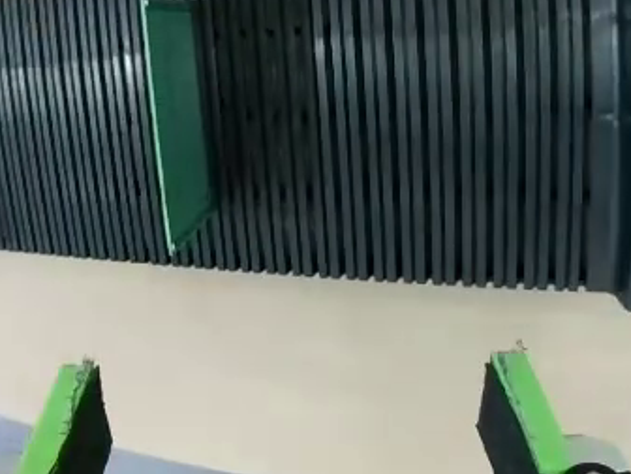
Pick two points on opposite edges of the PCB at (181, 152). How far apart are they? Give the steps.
Real size: about 12.6 cm
Edge pixels: (165, 0), (191, 240)
Size in the image = sqrt((191 - 165)^2 + (240 - 0)^2) = 241 px
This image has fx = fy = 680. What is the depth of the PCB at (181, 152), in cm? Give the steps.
Distance from the camera = focal length * real size / size in the image = 680 * 12.6 / 241 = 35.6 cm
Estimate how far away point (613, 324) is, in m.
0.337
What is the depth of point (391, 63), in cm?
33.2
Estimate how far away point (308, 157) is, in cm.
36.0
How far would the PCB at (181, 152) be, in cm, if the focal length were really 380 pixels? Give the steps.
Distance from the camera = focal length * real size / size in the image = 380 * 12.6 / 241 = 19.9 cm
